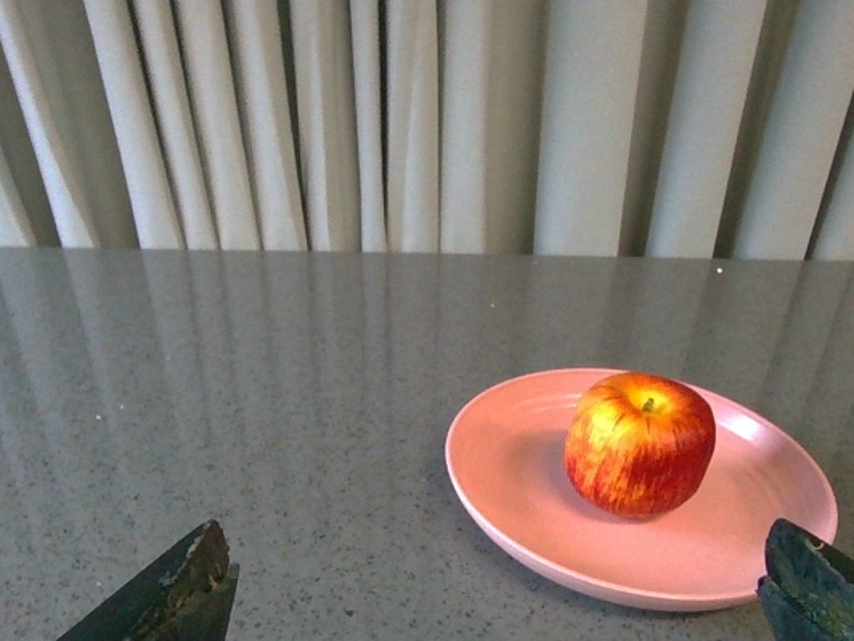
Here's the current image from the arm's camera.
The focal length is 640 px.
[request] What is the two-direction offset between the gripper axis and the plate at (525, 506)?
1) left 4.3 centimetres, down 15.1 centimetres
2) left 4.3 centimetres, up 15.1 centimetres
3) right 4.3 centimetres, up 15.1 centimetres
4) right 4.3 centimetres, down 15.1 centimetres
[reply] 4
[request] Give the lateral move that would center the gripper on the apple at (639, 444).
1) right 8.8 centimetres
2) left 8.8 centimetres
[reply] 1
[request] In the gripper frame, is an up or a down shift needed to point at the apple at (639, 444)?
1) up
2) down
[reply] 2
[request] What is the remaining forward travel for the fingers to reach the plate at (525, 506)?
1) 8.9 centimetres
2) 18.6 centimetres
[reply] 2
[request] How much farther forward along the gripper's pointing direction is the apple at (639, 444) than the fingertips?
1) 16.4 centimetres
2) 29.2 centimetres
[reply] 1
